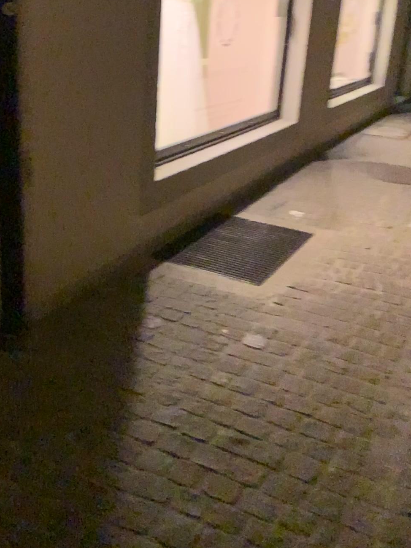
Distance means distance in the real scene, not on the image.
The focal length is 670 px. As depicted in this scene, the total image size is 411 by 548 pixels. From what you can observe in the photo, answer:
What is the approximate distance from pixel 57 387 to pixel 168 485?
1.96 ft

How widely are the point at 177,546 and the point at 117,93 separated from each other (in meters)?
1.88

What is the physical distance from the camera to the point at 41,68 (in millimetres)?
2403

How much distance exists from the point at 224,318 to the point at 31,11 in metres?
1.48

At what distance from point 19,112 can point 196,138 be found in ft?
6.12

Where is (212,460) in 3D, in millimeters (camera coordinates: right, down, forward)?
(19, 562, 2096)

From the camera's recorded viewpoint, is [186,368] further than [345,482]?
Yes

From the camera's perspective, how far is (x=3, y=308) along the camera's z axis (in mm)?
2528

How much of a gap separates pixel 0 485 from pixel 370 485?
1.07 metres

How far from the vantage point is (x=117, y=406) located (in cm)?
229

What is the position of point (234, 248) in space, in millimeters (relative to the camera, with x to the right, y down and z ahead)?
(159, -141, 3736)

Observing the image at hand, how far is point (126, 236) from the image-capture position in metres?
3.26

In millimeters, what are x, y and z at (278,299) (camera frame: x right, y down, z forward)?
(341, 116, 3189)

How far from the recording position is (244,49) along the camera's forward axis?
4526 millimetres

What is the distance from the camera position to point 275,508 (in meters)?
1.95

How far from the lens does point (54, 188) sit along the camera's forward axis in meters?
2.65

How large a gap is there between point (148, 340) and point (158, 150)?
1141mm

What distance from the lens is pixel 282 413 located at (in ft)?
7.72

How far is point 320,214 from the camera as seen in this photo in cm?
439
